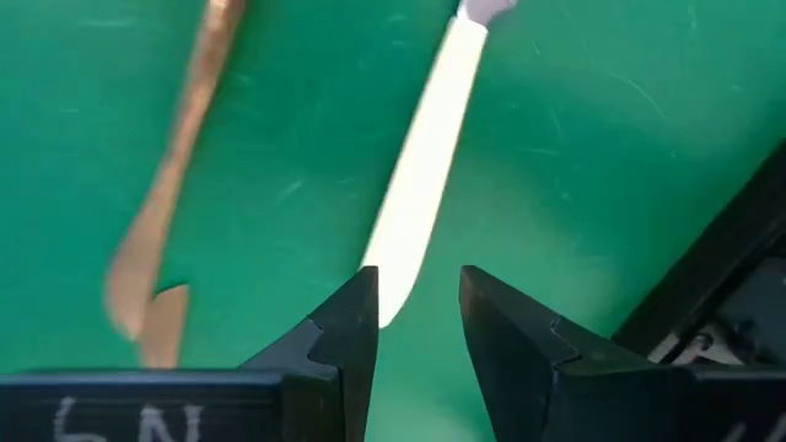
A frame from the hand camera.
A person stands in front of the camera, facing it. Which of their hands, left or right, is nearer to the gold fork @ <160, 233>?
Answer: right
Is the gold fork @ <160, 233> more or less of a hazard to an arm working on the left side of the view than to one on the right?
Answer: more
